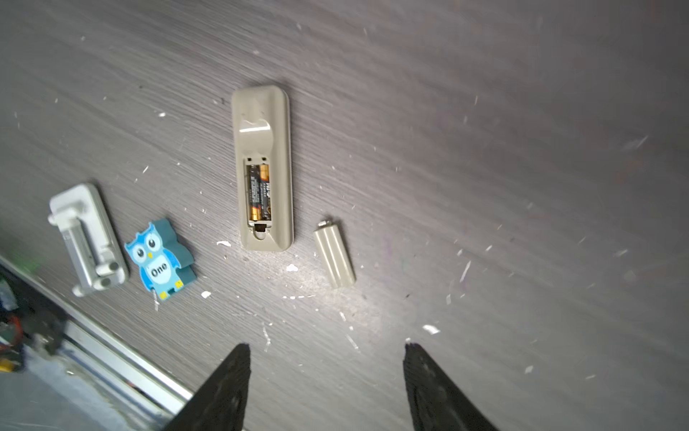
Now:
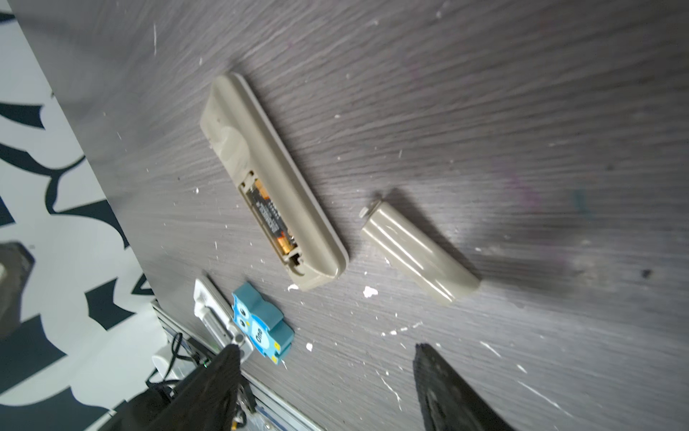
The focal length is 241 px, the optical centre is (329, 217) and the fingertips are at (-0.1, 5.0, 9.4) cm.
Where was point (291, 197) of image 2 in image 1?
[284, 191]
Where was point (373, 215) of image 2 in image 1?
[326, 228]
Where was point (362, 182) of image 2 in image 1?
[326, 207]
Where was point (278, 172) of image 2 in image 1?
[283, 171]
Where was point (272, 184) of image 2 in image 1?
[276, 175]
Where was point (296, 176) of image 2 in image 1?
[290, 179]
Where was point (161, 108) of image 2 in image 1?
[177, 28]
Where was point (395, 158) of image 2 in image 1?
[350, 207]
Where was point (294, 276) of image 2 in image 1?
[253, 237]
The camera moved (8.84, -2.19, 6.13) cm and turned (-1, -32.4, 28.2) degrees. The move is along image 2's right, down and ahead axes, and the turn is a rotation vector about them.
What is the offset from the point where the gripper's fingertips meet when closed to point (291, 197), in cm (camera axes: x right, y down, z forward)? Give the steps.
Same point in image 1: (284, 191)
Lens distortion: small
Without the rotation = (284, 191) rotated by (1, 32.4, -28.2) degrees = (411, 176)
Shift in x = 411 - 291 = 120 px
Pixels from centre = 411 - 329 = 82 px
Depth = (focal length * move right - pixels from centre * move ahead) / shift = (241 * 8.84 - 82 * 6.13) / 120 = (2130.44 - 502.66) / 120 = 1627.78 / 120 = 13.6 cm
Right of the camera = (x - centre x) * depth / focal length = (291 - 329) * 13.6 / 241 = -2.1 cm
Down from the camera = (y - centre y) * depth / focal length = (197 - 217) * 13.6 / 241 = -1.1 cm
From the fingertips = (right, down, depth) - fingertips = (-2.1, -1.1, 13.6) - (-0.1, 5.0, 9.4) = (-2.0, -6.1, 4.2) cm
Would closing now pinch that exact spot? no
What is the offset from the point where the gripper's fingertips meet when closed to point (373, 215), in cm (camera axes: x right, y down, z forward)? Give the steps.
Same point in image 1: (326, 228)
Lens distortion: small
Without the rotation = (326, 228) rotated by (1, 32.4, -28.2) degrees = (477, 188)
Shift in x = 477 - 373 = 104 px
Pixels from centre = 477 - 329 = 148 px
Depth = (focal length * move right - pixels from centre * move ahead) / shift = (241 * 8.84 - 148 * 6.13) / 104 = (2130.44 - 907.24) / 104 = 1223.2 / 104 = 11.8 cm
Right of the camera = (x - centre x) * depth / focal length = (373 - 329) * 11.8 / 241 = 2.2 cm
Down from the camera = (y - centre y) * depth / focal length = (215 - 217) * 11.8 / 241 = -0.1 cm
From the fingertips = (right, down, depth) - fingertips = (2.2, -0.1, 11.8) - (-0.1, 5.0, 9.4) = (2.3, -5.1, 2.4) cm
Would closing now pinch that exact spot? no
